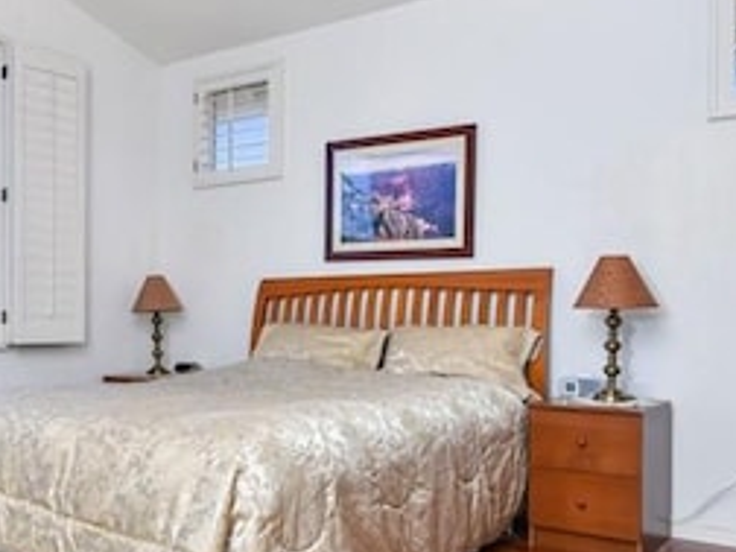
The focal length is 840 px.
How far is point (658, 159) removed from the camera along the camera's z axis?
4.00 metres

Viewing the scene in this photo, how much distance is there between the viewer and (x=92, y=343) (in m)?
4.87

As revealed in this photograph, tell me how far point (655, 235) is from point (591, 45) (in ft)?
3.03

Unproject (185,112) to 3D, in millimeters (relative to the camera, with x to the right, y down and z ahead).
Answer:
(-1187, -1044, 5325)

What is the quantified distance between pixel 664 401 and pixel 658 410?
18 cm

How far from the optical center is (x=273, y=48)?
5.02 meters

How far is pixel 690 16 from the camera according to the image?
397 centimetres

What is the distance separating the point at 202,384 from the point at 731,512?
2.23 meters

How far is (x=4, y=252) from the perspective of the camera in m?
4.33

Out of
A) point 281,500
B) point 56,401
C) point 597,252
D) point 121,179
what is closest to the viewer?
point 281,500

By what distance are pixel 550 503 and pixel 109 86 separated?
346 centimetres

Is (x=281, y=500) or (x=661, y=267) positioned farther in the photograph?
(x=661, y=267)

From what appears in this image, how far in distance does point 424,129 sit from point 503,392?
60.4 inches

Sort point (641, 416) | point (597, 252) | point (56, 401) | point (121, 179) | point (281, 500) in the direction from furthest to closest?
point (121, 179)
point (597, 252)
point (641, 416)
point (56, 401)
point (281, 500)

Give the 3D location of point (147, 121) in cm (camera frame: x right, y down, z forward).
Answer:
(-144, -100, 535)

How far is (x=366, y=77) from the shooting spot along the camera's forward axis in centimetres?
472

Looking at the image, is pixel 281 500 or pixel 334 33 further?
pixel 334 33

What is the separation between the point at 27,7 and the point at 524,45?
265 cm

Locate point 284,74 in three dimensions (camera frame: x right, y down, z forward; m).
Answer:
(-0.51, -1.17, 4.97)

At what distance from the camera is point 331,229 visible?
15.6 feet

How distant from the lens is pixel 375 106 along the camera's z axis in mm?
4689

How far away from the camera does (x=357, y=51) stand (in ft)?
15.6

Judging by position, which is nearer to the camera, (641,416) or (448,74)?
(641,416)
